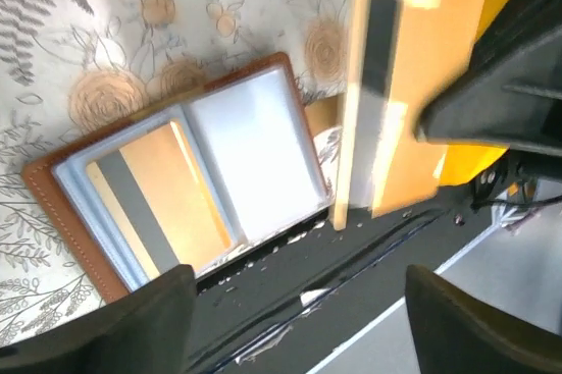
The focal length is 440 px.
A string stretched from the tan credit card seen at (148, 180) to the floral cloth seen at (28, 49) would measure eight centimetres.
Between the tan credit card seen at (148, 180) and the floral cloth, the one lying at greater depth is the tan credit card.
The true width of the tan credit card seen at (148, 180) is five centimetres.
